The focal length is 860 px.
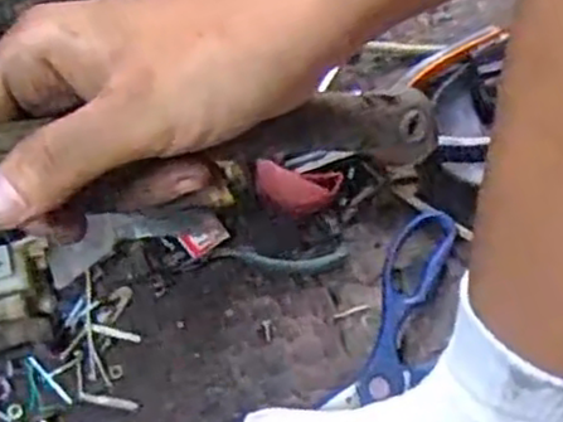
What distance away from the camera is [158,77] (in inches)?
9.43

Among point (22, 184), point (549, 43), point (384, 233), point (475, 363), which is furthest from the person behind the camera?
point (384, 233)

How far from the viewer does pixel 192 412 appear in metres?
0.53

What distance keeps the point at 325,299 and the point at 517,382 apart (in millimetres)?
189

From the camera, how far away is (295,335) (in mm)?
549

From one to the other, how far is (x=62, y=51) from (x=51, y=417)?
0.33 meters

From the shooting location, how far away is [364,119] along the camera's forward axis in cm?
33.1

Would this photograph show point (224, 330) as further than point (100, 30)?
Yes

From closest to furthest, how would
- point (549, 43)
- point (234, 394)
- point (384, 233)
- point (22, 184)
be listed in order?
point (22, 184) → point (549, 43) → point (234, 394) → point (384, 233)

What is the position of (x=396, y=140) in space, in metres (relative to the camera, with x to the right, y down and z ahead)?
(0.045, -0.028, 0.341)

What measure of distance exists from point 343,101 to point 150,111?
0.11 metres

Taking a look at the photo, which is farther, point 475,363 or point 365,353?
point 365,353

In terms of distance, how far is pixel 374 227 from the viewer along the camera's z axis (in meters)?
0.59

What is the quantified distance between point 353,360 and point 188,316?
106 mm

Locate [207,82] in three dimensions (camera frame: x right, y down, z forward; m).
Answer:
(-0.021, -0.037, 0.244)

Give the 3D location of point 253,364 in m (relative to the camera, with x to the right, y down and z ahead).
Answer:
(-0.018, 0.095, 0.539)

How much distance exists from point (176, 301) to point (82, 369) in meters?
0.07

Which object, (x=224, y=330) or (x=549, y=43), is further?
(x=224, y=330)

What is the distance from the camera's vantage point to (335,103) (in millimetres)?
327

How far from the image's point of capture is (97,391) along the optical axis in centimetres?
52.8

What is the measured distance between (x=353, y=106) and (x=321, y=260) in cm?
24.5

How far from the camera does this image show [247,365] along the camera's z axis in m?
0.54

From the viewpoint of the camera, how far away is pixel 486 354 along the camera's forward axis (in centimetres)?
39.4
